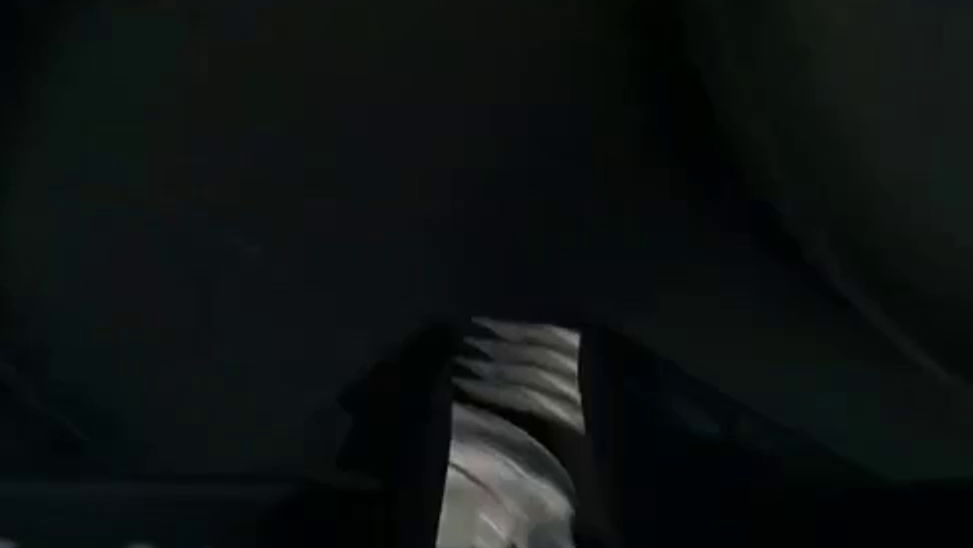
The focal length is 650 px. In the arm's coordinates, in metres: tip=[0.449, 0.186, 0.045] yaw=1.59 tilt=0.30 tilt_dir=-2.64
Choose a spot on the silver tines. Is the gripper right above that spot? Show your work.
Silver tines: at (520, 361)
Spot straight below the gripper: (538, 312)
Offset right in the picture ≈ -0.004 m
Offset up in the picture ≈ -0.011 m
Picture right, in the arm's axes = (cos(yaw), sin(yaw)) = (cos(1.59), sin(1.59)) = (-0.019, 1.000)
Picture up, in the arm's axes = (-sin(yaw), cos(yaw)) = (-1.000, -0.019)
Move = offset right · picture right + offset up · picture up = -0.004 · (-0.019, 1.000) + (-0.011) · (-1.000, -0.019) = (0.011, -0.004) m
Target = tip + move = (0.449, 0.186) + (0.011, -0.004) = (0.460, 0.182) m
Length of the move = √(0.011² + (-0.004)²) = 0.012 m
Lined up (within 0.02 m)? 0.012 < 0.02, so yes
